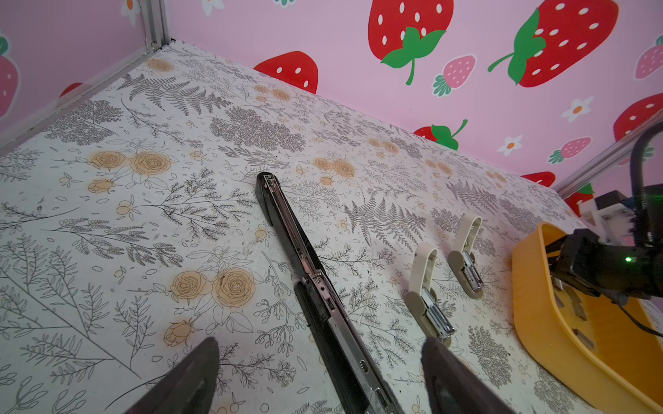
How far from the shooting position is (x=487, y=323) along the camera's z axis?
31.3 centimetres

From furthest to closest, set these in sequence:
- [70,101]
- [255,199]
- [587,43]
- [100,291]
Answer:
[587,43], [70,101], [255,199], [100,291]

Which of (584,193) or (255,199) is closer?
(255,199)

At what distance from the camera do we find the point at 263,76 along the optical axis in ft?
1.704

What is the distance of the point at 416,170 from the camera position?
0.500 meters

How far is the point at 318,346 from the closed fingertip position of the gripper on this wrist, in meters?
0.145

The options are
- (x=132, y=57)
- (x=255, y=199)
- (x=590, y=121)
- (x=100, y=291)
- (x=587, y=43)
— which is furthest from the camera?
(x=590, y=121)

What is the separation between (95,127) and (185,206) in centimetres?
15.8

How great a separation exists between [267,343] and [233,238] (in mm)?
111

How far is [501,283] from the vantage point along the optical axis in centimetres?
37.3

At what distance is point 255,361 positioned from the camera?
0.200 metres

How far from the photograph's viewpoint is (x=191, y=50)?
0.481 m

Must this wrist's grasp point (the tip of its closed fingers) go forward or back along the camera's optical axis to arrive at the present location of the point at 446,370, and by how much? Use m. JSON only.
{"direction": "back", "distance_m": 0.019}

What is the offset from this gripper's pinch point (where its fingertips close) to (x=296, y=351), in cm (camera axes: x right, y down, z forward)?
(-2.3, 6.6, 12.2)

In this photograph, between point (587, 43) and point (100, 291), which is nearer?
point (100, 291)

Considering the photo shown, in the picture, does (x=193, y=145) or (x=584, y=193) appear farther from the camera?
(x=584, y=193)

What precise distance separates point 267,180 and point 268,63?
397 mm

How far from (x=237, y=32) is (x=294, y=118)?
9.38 inches

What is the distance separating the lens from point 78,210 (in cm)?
22.4

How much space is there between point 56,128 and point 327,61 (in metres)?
0.486

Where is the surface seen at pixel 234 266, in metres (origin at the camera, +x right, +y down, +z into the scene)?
(-0.091, 0.049, 0.244)

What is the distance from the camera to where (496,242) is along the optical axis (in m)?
0.439

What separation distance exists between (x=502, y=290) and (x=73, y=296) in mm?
518

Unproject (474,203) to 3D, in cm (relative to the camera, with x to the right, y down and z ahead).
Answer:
(32.9, -2.7, 50.0)

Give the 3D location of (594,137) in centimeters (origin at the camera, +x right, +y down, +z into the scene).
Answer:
(76.0, -20.9, 64.5)

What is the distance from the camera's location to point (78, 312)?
180 mm

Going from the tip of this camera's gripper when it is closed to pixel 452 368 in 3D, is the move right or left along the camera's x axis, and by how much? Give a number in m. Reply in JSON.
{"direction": "right", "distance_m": 0.042}
